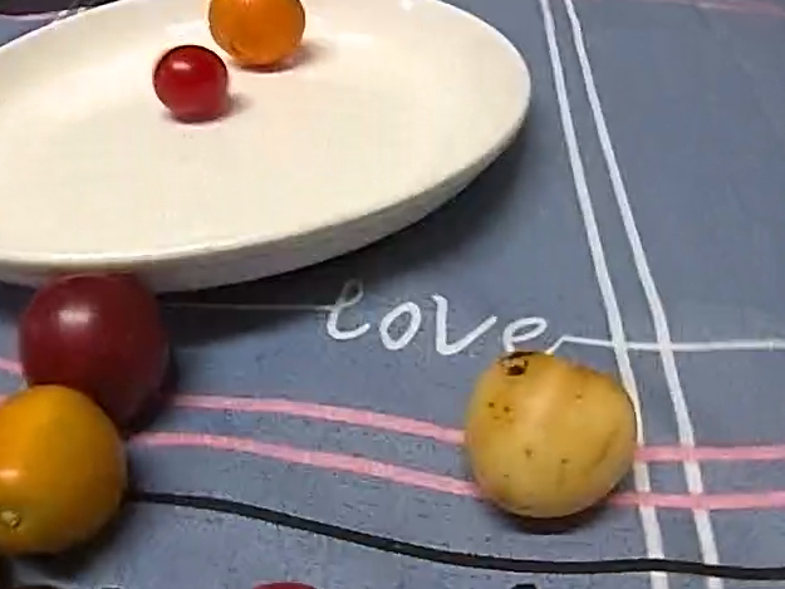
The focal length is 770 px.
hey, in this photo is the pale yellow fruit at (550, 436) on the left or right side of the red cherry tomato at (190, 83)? right
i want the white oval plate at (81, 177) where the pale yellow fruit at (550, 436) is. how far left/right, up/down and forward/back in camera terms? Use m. right: 0.142 m, then down: 0.096 m, then back: 0.127 m
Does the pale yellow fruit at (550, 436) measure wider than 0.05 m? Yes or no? no
